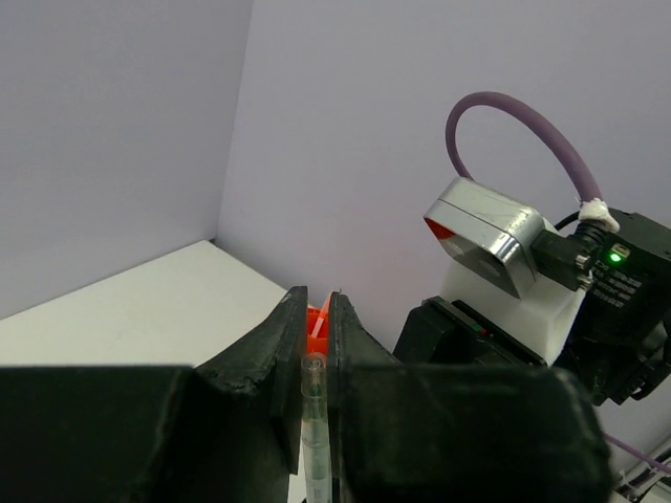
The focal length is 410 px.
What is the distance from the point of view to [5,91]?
0.515 metres

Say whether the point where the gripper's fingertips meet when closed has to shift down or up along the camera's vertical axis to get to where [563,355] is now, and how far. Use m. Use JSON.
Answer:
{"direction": "down", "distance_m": 0.037}

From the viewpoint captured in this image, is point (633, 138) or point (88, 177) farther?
point (88, 177)

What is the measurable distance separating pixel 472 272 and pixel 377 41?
634 millimetres

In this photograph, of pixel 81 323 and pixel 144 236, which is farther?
pixel 144 236

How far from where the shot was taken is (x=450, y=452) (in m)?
0.030

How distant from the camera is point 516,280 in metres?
0.153

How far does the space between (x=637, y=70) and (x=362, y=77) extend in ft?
1.347

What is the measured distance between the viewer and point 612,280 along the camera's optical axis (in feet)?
0.635

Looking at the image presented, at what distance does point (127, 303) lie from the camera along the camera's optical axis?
762 mm

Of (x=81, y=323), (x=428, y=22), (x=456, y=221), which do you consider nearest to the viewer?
(x=456, y=221)

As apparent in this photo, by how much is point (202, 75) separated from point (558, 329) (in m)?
0.782

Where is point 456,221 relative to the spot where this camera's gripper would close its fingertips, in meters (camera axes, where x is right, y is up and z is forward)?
(0.052, 0.030, 0.008)

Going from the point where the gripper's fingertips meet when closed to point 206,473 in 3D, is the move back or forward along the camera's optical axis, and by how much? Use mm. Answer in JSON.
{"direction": "back", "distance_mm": 109}

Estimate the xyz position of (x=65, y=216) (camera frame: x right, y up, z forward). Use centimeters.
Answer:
(-44.3, 6.4, 66.9)

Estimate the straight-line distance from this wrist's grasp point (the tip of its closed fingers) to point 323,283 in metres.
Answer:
0.790

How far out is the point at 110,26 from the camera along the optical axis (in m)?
0.581

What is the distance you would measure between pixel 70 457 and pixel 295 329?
7.4cm

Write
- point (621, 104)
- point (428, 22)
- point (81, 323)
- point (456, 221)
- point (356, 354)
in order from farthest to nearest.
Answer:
point (81, 323), point (428, 22), point (621, 104), point (456, 221), point (356, 354)

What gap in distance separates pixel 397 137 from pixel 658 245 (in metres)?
0.593

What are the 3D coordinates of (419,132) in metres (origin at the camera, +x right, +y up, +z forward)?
(0.148, 0.215, 0.720)

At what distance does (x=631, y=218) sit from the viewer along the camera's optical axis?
0.203m

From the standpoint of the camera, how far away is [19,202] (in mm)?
596

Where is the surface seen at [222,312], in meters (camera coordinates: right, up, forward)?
(-0.224, -0.114, 0.817)

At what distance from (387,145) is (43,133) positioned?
540 millimetres

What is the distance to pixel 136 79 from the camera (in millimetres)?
656

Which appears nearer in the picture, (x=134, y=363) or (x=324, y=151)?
(x=134, y=363)
